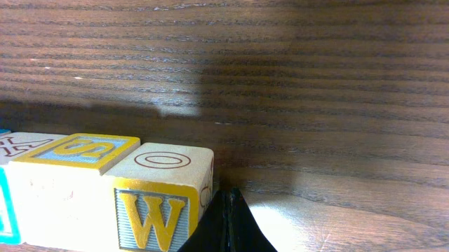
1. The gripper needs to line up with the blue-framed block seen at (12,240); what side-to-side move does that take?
Left by 7 cm
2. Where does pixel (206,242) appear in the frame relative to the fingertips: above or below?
Below
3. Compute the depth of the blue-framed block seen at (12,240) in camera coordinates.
8 cm
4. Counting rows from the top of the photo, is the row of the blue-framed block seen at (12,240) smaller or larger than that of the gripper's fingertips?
Larger
